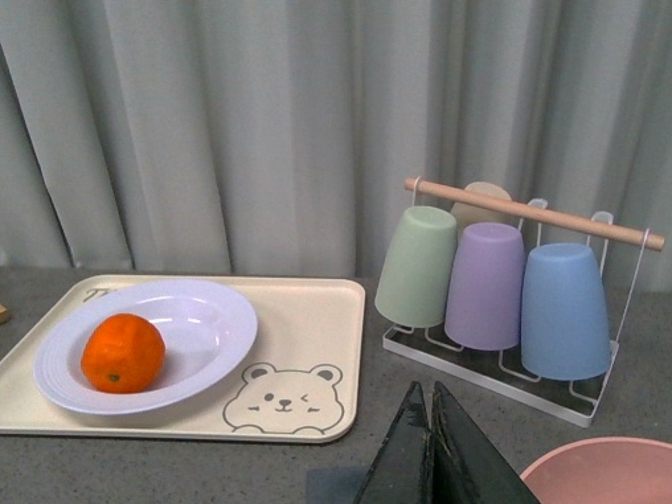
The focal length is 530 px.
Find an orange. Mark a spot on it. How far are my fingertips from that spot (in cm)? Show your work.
Where the fingertips would meet: pixel (411, 394), depth ≈ 10.0 cm
Orange: pixel (123, 355), depth ≈ 48.9 cm
Forward = object depth − fingertip depth = 48.9 − 10.0 = 38.9 cm
Right of the fingertips ≈ -23.8 cm
Down from the fingertips ≈ 5.1 cm
Straight-line distance = √(forward² + right² + down²) = √(38.9² + (-23.8)² + 5.1²) = 45.9 cm
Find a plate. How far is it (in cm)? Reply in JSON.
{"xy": [205, 322], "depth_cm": 63.3}
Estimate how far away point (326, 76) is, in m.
0.608
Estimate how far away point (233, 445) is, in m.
0.479
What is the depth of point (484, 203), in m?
0.524
